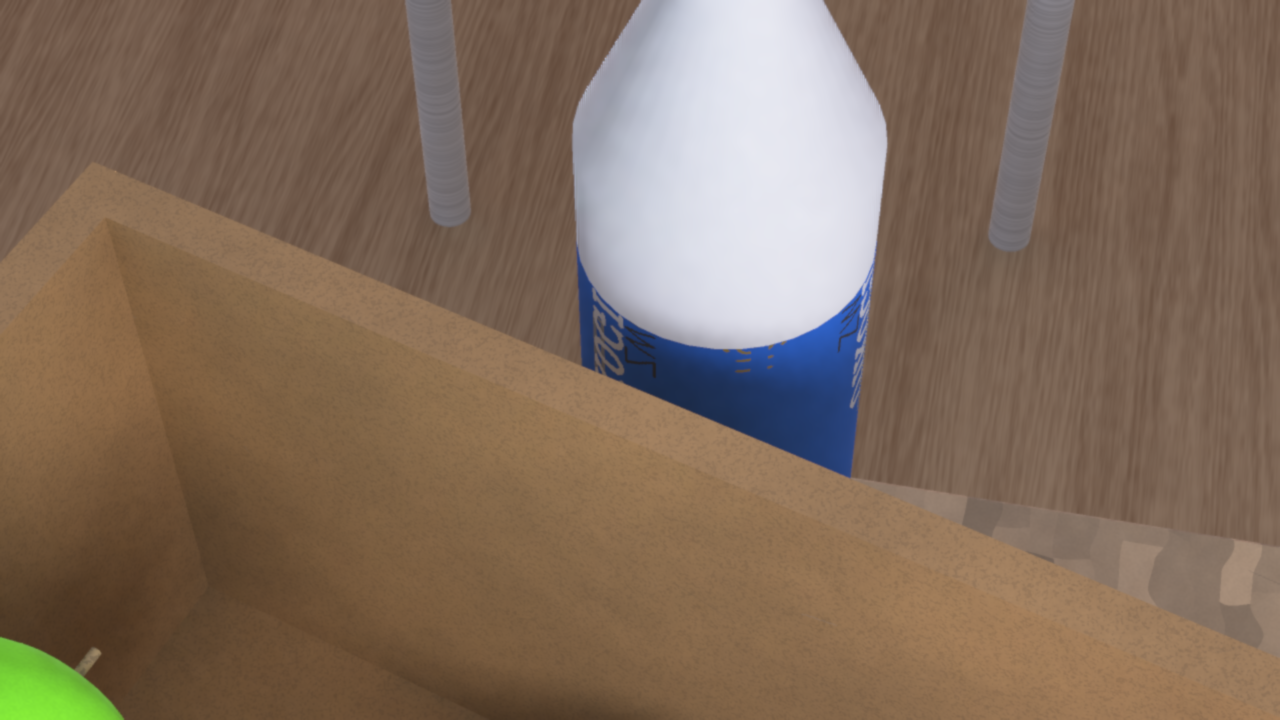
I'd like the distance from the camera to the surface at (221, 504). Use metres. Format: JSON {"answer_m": 0.659}
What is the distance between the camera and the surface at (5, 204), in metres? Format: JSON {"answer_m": 1.611}
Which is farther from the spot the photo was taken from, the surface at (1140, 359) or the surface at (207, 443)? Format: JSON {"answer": "surface at (1140, 359)"}
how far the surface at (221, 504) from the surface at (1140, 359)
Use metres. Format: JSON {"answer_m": 0.970}
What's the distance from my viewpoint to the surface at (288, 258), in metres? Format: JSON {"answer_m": 0.564}
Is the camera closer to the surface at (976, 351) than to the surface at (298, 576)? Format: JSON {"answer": false}
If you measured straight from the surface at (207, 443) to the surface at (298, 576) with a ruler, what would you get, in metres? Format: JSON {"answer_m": 0.055}
